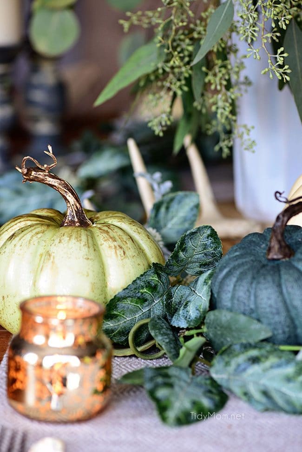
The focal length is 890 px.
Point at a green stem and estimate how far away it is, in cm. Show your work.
Position in the image: (129, 351)
Edge pixels: (113, 354), (154, 343)
Size in the image = sqrt((154 - 113)**2 + (354 - 343)**2) = 42 px
Actual size ~ 3.4 cm
Depth = focal length * actual size / size in the image = 890 * 3.4 / 42 = 72.0 cm
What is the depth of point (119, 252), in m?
0.720
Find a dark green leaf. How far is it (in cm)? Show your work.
Position in the image: (136, 305)
Edge pixels: (110, 339), (162, 267)
Size in the image = sqrt((162 - 110)**2 + (339 - 267)**2) = 89 px
Actual size ~ 7.0 cm
Depth = focal length * actual size / size in the image = 890 * 7.0 / 89 = 70.0 cm
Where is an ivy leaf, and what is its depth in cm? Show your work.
Position in the image: (182, 394)
Edge pixels: (145, 383), (223, 405)
Size in the image = sqrt((223 - 145)**2 + (405 - 383)**2) = 81 px
Actual size ~ 5.5 cm
Depth = focal length * actual size / size in the image = 890 * 5.5 / 81 = 60.4 cm
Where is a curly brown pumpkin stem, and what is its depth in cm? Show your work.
Position in the image: (59, 186)
Edge pixels: (27, 156), (88, 225)
Size in the image = sqrt((88 - 27)**2 + (225 - 156)**2) = 92 px
Actual size ~ 7.7 cm
Depth = focal length * actual size / size in the image = 890 * 7.7 / 92 = 74.5 cm
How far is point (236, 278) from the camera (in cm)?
66.1
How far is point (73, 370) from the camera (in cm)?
58.3
